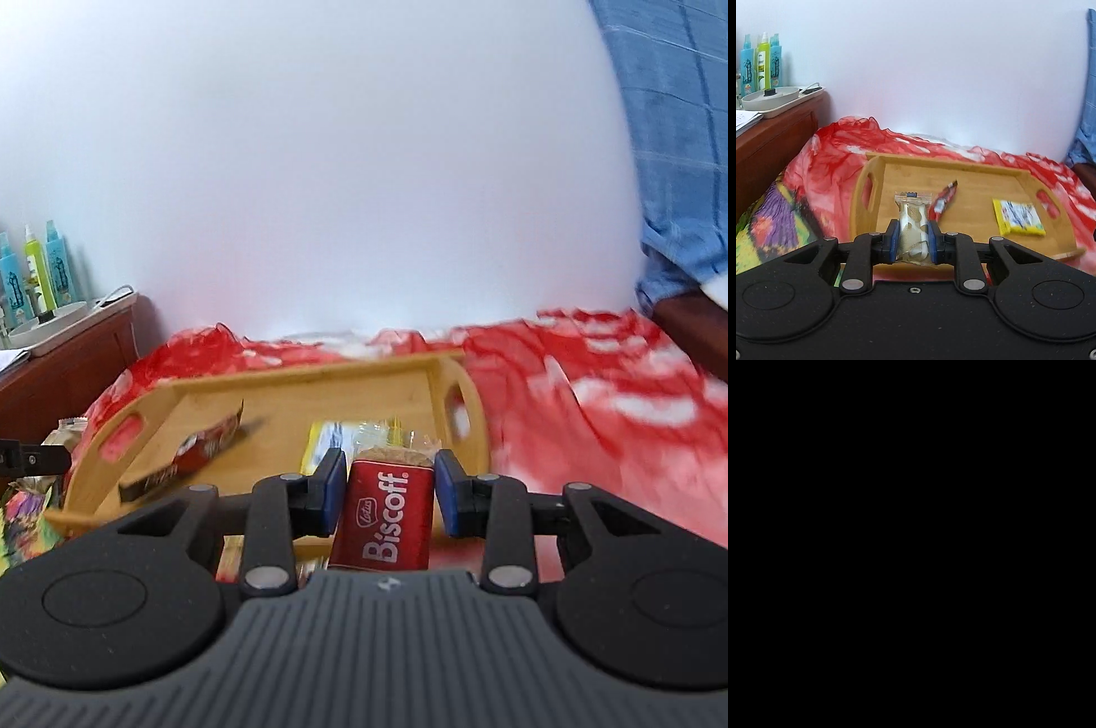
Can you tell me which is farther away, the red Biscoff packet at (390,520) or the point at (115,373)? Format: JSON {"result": "point at (115,373)"}
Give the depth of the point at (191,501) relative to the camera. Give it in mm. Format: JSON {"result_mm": 81}
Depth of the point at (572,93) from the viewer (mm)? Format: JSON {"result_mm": 512}
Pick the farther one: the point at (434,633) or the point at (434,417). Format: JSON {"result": "point at (434,417)"}
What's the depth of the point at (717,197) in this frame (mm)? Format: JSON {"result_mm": 460}
